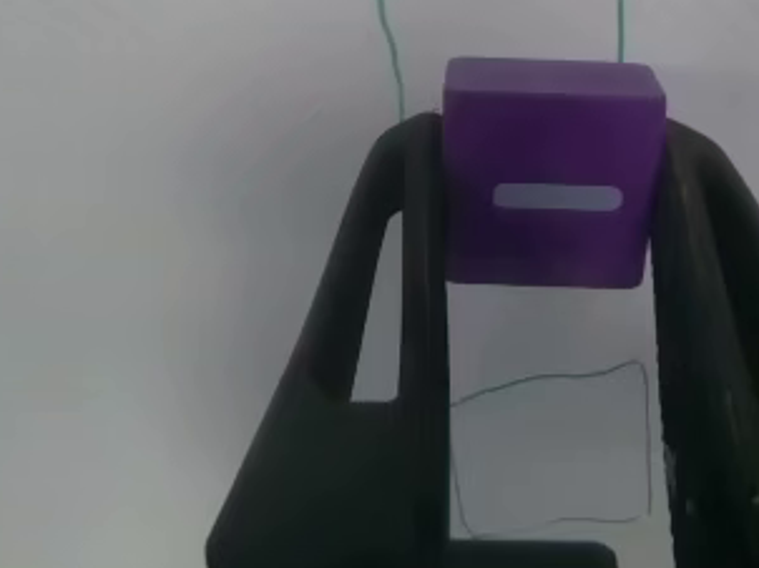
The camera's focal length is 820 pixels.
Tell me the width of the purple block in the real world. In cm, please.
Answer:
2.9 centimetres
